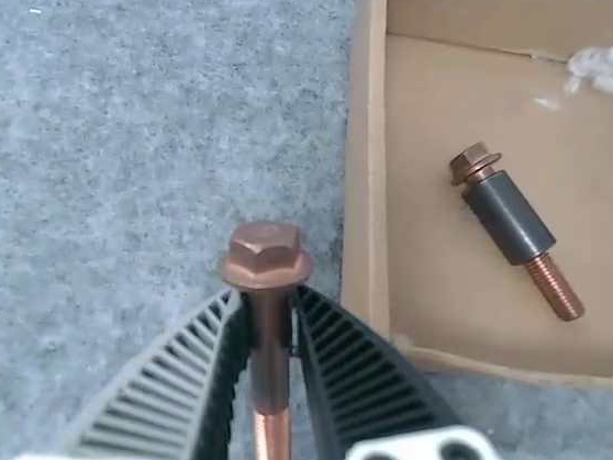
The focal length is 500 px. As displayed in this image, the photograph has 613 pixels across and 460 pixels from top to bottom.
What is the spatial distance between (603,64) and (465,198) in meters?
0.104

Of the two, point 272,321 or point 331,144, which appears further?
point 331,144

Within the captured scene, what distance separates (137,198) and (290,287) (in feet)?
0.301

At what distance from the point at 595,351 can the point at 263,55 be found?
0.179 meters

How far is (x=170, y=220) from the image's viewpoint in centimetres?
17.7

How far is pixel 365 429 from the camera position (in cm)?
8.1

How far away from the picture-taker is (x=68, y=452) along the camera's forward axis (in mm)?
74

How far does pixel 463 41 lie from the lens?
230 mm

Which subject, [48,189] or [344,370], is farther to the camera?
[48,189]

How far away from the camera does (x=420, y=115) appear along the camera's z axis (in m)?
0.216

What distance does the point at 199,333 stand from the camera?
103 mm

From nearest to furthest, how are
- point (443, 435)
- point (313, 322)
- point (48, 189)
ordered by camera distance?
point (443, 435) < point (313, 322) < point (48, 189)

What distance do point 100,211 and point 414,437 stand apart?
137 mm

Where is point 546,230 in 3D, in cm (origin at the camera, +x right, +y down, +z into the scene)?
(9.0, 0.0, 19.0)

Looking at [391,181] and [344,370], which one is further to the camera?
[391,181]

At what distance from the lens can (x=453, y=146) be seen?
21.5 cm

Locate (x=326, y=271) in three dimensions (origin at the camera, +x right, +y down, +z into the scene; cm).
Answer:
(0.8, 1.5, 18.4)

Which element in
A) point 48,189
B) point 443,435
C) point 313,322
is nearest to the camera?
point 443,435

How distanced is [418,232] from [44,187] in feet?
0.455

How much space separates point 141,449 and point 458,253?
0.154 m

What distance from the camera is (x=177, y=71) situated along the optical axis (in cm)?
19.4

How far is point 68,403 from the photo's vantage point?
0.152 meters

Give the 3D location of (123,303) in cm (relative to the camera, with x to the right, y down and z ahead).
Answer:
(-6.1, 2.4, 16.5)
